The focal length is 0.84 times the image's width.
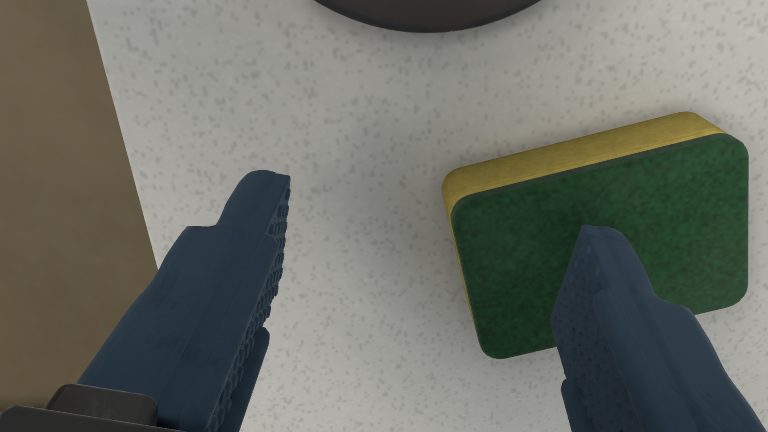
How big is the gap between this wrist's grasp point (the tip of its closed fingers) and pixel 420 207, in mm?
86

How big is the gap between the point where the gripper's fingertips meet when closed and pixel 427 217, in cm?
8.8

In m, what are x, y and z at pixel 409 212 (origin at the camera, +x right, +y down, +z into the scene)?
(0.009, -0.001, 0.239)

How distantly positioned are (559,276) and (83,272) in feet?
4.100

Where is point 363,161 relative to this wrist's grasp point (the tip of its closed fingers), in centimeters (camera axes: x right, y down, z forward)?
(-1.7, -2.8, 7.6)

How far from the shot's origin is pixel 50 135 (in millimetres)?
1151

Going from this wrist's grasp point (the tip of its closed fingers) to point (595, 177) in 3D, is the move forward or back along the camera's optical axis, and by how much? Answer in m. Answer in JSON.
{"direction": "forward", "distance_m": 0.048}

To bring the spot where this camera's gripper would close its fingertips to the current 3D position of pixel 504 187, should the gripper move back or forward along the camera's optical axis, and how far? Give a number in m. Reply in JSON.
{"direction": "forward", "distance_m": 0.054}

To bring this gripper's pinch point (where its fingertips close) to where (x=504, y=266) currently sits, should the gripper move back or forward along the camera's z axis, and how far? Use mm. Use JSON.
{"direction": "forward", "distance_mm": 61}

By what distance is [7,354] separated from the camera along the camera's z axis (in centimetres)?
135.5

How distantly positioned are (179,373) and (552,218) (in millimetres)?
147

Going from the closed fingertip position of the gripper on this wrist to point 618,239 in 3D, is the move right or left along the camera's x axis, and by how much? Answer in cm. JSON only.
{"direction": "right", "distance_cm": 4.1}

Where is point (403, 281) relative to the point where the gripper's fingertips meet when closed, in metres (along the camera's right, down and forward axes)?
(-0.002, 0.017, 0.099)

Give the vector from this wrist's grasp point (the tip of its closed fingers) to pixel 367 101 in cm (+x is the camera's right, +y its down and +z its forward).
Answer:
(-1.6, -4.7, 6.7)

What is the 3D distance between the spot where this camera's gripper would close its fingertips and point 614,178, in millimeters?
81

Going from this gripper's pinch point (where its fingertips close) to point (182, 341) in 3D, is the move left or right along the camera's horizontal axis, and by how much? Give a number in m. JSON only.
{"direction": "left", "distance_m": 0.038}

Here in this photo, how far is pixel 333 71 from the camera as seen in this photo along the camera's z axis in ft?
0.704

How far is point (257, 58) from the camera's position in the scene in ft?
0.694

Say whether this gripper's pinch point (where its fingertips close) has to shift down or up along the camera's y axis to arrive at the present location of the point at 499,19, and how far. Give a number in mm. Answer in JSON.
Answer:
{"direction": "up", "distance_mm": 67}

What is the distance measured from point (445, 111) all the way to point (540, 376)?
0.127 m
